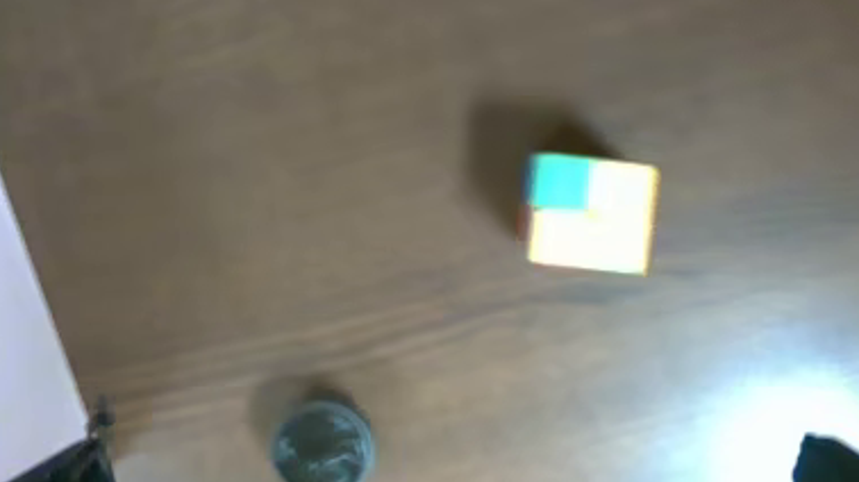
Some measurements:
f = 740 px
> Check whether the multicoloured cube measures more than 82 mm from side to side.
Nope
